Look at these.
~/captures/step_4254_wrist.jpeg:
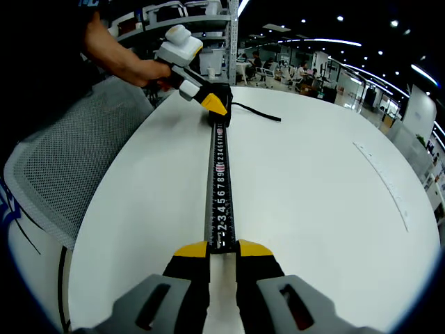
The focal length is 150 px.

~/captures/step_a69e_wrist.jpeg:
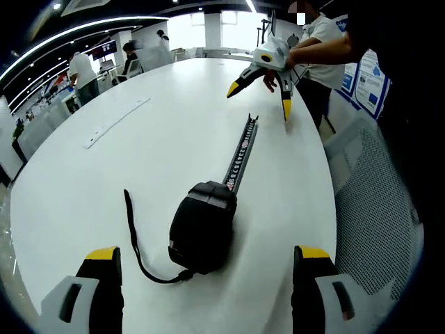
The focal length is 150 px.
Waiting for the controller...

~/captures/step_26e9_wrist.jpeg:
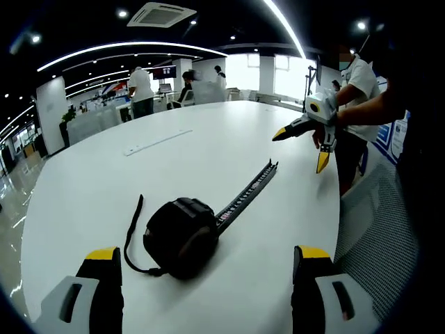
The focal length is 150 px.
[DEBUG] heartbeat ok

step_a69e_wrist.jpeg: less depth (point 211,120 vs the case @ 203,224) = The case @ 203,224.
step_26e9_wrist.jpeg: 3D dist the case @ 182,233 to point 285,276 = 14.6 cm.
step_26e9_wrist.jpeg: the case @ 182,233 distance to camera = 12.2 cm.
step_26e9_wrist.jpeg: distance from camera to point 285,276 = 14.3 cm.
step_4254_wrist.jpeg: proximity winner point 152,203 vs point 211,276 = Point 211,276.
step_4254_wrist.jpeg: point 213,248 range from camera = 11.2 cm.
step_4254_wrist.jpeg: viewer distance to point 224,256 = 12.3 cm.
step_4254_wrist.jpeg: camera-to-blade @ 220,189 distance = 16.4 cm.
